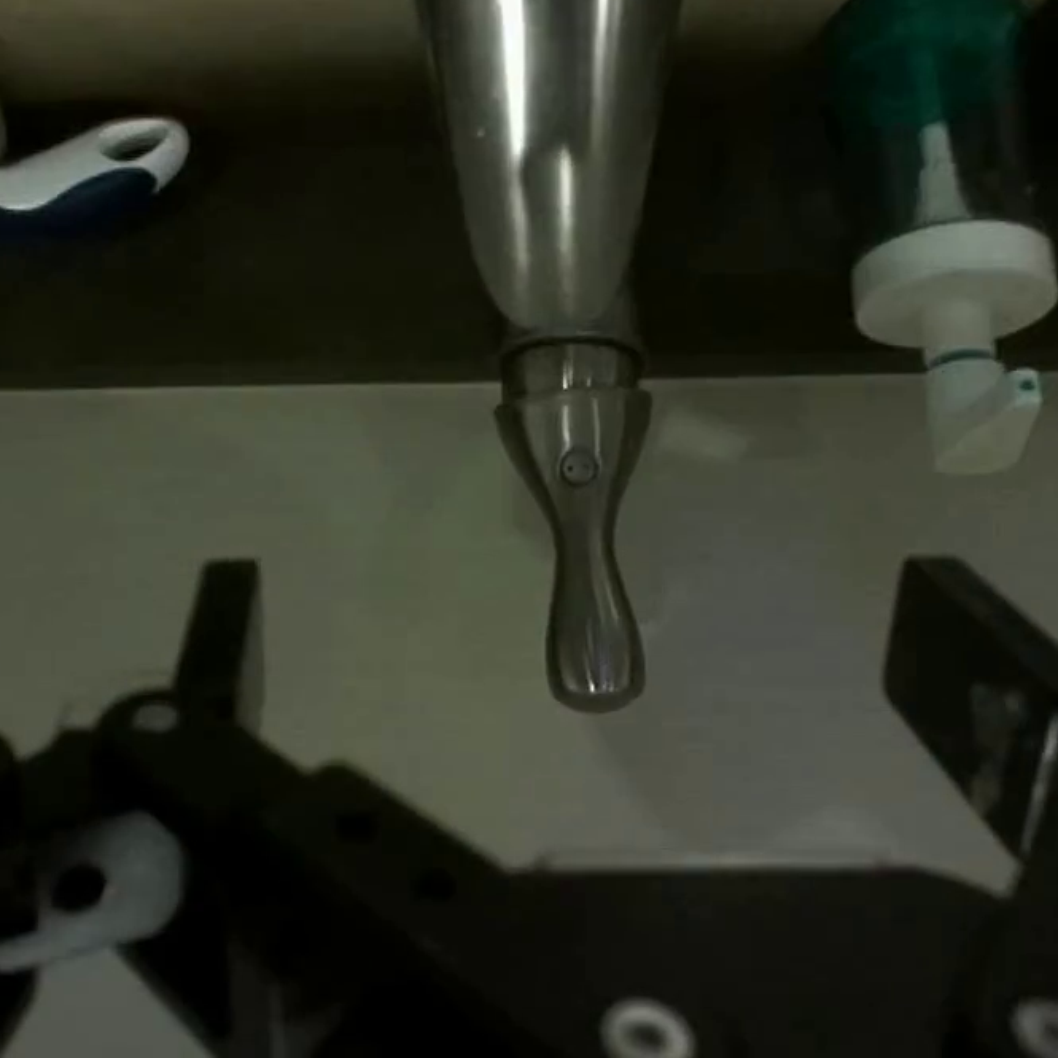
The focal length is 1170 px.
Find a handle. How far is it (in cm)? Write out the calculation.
Position in the image: (83, 185)
Endpoints: (45, 151), (67, 234)
Size in the image = sqrt((67 - 45)^2 + (234 - 151)^2) = 86 px
True size: about 3.4 cm
Distance = focal length * true size / size in the image = 1170 * 3.4 / 86 = 46.3 cm
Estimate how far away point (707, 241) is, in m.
0.467
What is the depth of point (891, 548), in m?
0.452
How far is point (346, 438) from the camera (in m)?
0.499
